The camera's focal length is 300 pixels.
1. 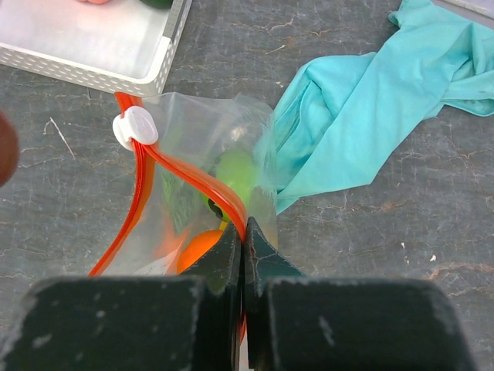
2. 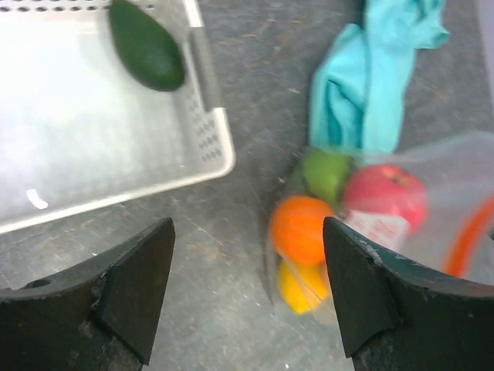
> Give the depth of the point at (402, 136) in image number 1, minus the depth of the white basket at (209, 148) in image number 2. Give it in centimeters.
9.7cm
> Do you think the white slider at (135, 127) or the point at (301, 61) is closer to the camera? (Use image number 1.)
the white slider at (135, 127)
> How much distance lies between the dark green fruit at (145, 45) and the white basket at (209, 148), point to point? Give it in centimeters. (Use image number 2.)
11.7cm
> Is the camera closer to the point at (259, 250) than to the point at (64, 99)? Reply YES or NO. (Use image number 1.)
YES
